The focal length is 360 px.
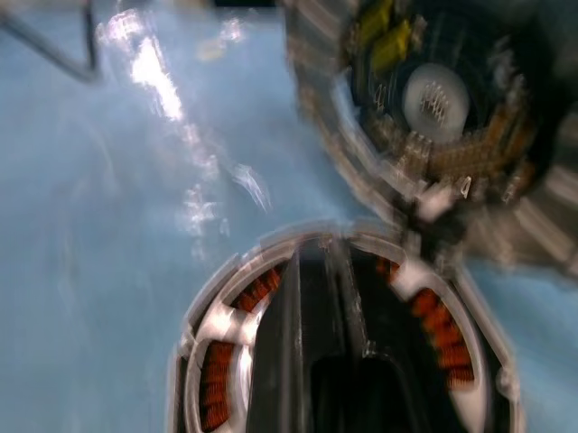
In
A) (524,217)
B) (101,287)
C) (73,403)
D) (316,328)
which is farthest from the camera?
(101,287)

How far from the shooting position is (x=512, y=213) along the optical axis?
85mm

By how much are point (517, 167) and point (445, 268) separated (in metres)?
0.03

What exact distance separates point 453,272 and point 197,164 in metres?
0.15

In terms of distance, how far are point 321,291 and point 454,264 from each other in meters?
0.05

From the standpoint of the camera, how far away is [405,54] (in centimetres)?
9.2

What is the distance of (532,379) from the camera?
0.336 feet

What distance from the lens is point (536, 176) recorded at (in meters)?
0.08

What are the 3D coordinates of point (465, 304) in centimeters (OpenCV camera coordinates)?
(5.0, 2.4, 9.9)

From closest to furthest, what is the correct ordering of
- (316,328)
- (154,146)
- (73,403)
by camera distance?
(316,328), (73,403), (154,146)

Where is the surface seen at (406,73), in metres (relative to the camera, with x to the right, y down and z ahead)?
(0.032, -0.040, 0.095)

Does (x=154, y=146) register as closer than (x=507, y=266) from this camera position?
No

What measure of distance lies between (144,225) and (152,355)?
0.07 metres

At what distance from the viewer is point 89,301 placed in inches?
6.15

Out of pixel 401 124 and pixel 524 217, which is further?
pixel 401 124

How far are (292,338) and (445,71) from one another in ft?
0.24

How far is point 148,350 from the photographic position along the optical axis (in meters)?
0.13

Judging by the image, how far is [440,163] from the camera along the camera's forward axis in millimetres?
99

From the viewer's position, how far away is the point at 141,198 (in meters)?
0.20

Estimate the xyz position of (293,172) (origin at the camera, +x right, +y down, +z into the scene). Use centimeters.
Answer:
(0.3, -2.4, 18.1)

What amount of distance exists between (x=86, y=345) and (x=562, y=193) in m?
0.16

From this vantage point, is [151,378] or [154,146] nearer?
[151,378]

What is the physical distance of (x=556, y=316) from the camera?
112mm
